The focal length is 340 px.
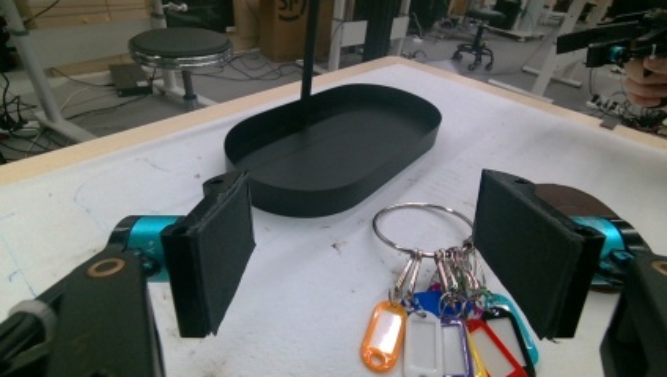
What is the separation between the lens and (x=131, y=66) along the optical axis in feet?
6.887

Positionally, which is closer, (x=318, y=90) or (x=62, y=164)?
(x=62, y=164)

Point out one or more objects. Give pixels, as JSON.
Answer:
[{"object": "ring", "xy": [422, 228]}]

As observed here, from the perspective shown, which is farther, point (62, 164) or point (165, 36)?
point (165, 36)

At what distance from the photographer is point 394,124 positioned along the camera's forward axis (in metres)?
0.467

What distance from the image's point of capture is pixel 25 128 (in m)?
1.508

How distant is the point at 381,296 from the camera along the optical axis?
0.241 m

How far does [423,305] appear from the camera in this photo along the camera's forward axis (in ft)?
0.769

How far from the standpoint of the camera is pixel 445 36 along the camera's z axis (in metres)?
3.678

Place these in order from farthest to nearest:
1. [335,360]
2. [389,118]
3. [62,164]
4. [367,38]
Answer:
[367,38]
[389,118]
[62,164]
[335,360]

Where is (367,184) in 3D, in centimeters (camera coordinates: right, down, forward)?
(3.1, -0.4, 31.4)

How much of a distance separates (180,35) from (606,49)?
1.174 meters

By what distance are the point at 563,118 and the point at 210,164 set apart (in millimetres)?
543

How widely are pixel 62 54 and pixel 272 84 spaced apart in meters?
1.106

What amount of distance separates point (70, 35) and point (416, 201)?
1.720 meters

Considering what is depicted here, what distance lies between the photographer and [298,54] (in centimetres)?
265.9

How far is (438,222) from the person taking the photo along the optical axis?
0.311 m

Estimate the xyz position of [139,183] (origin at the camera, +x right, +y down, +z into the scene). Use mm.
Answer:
(-180, -5, 314)
